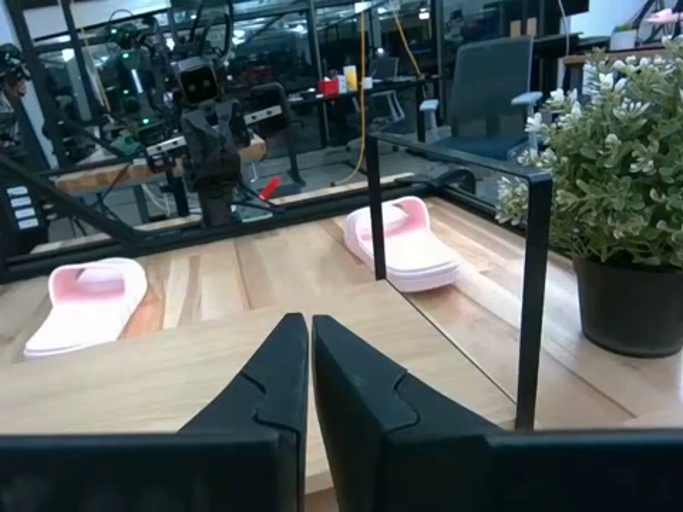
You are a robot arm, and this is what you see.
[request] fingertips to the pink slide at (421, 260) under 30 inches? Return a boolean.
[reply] true
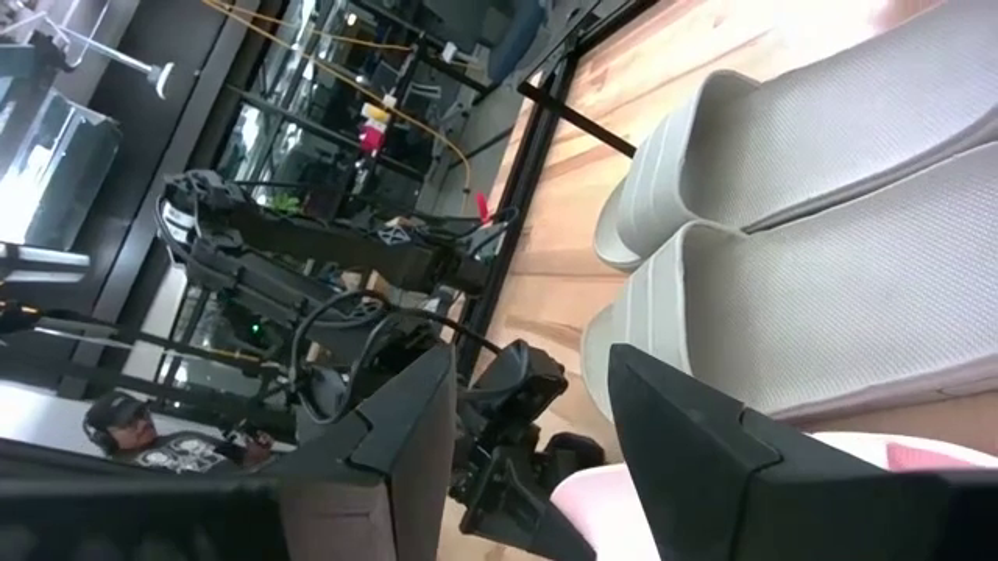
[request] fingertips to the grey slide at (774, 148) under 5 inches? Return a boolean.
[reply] false
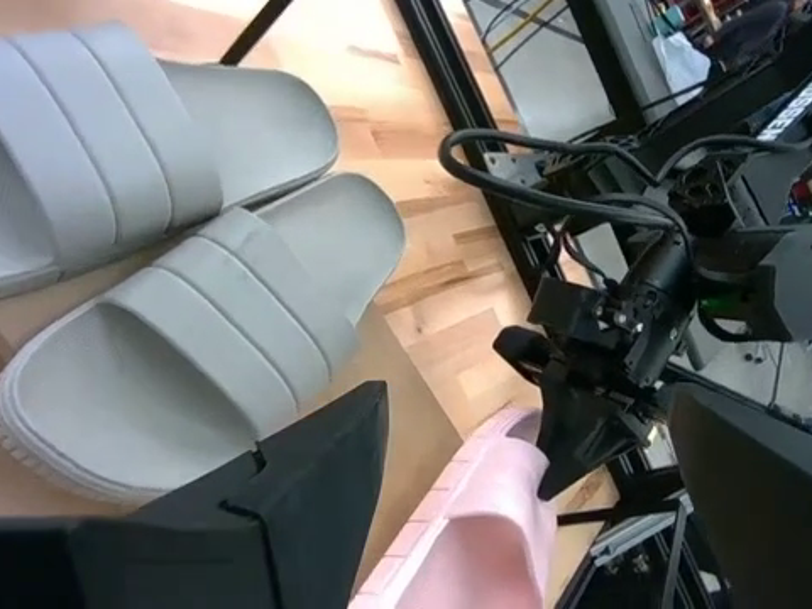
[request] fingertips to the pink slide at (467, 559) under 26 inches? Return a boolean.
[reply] true
